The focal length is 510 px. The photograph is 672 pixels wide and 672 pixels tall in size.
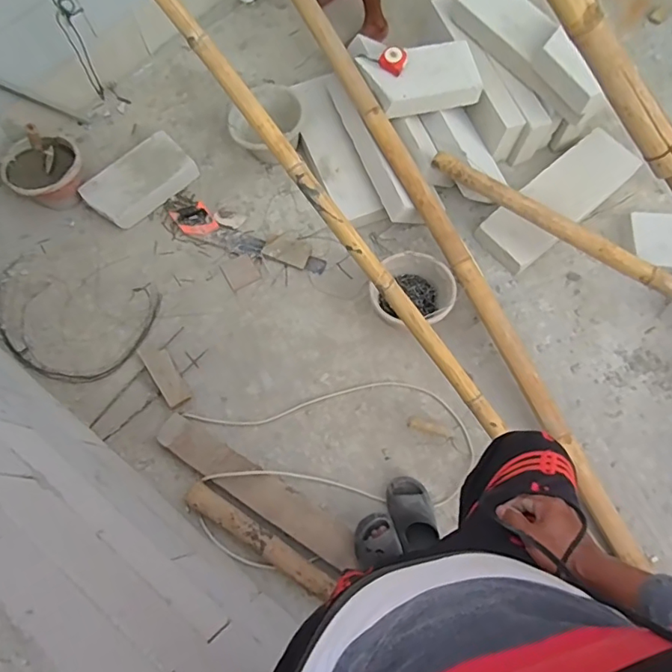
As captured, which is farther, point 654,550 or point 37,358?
point 37,358

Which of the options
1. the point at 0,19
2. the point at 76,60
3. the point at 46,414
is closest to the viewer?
the point at 46,414

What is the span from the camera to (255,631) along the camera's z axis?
39.91 inches

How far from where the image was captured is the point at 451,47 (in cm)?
157.4

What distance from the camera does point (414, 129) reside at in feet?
5.318

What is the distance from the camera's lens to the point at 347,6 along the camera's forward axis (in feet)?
6.260

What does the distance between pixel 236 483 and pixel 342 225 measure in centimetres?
75.0

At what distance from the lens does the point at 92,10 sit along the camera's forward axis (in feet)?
5.405

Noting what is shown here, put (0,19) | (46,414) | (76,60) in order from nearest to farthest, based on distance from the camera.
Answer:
1. (46,414)
2. (0,19)
3. (76,60)

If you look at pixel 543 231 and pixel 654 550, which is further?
pixel 543 231

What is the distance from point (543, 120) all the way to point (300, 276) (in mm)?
900

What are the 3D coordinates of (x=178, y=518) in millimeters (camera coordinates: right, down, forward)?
(-406, 469, 1325)

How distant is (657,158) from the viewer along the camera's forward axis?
0.906 m

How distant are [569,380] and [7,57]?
190.7 centimetres

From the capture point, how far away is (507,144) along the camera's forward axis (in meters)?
1.667

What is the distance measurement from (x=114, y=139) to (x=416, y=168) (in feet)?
3.548

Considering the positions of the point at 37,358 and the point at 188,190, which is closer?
the point at 37,358

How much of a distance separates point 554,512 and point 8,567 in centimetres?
63.5

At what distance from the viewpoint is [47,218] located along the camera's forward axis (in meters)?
1.682

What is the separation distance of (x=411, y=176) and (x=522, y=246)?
40.2cm

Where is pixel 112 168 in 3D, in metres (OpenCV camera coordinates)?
(-0.716, -0.539, 1.650)

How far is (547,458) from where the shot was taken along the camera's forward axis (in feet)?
2.529

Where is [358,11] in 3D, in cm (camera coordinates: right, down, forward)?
(8.2, -121.0, 191.8)
